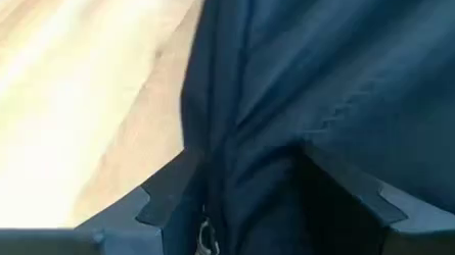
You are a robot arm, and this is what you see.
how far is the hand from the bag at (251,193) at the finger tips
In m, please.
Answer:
0.011
